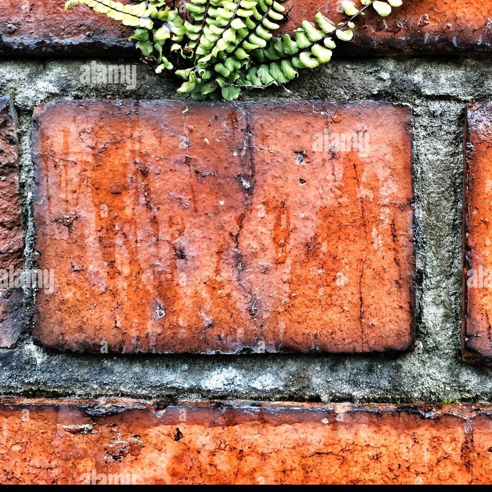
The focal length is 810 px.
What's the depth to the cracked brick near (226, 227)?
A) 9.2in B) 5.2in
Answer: A
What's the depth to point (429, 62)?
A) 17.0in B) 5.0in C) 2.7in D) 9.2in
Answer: D
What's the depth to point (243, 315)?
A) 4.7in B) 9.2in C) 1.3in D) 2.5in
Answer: B
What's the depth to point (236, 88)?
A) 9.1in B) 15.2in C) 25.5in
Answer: A
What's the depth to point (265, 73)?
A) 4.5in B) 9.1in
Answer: B
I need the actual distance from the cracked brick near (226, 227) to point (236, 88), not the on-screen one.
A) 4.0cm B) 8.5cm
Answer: A
